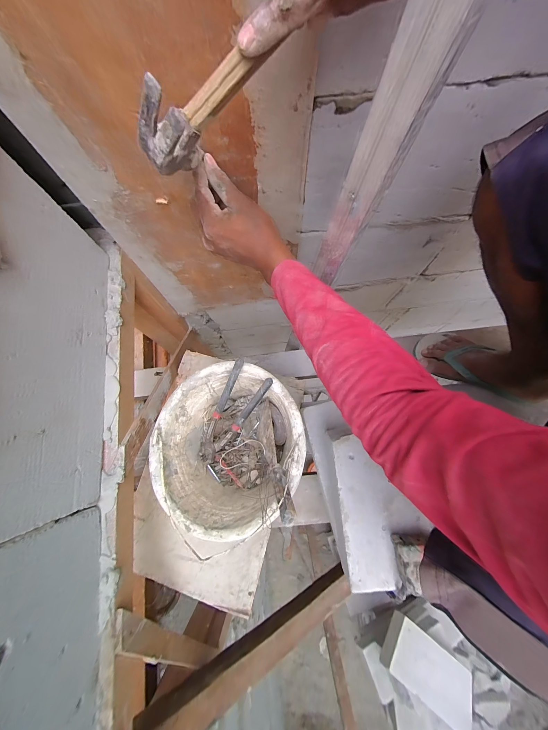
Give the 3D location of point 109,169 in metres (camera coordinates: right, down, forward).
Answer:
(-0.203, -0.242, 0.315)

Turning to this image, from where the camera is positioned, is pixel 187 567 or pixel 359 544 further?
pixel 187 567

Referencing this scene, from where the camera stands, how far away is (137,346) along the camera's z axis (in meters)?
0.707

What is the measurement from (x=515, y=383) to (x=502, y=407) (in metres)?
0.073

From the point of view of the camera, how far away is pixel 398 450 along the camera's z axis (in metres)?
0.219

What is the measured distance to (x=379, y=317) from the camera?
3.072ft

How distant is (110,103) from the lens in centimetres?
25.4

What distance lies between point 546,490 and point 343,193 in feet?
0.900

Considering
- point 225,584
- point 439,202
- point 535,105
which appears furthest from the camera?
point 225,584

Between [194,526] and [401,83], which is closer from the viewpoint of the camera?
[401,83]

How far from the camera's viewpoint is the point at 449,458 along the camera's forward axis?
185mm

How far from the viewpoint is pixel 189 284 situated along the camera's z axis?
56.8cm

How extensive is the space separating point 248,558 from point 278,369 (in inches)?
15.33

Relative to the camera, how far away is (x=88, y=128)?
10.76 inches

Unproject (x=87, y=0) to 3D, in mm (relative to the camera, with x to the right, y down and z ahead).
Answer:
(-143, -279, 195)

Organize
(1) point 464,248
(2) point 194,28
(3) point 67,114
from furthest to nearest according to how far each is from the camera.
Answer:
(1) point 464,248 → (3) point 67,114 → (2) point 194,28

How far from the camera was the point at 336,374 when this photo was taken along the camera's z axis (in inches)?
10.48

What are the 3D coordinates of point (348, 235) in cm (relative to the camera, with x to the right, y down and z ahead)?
(8.4, -14.5, 28.5)

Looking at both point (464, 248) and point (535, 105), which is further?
point (464, 248)

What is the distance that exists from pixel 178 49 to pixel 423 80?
21.6 cm

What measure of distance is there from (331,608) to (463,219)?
0.937 m

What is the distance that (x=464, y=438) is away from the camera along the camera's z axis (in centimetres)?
17.8

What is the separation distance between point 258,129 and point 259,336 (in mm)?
698
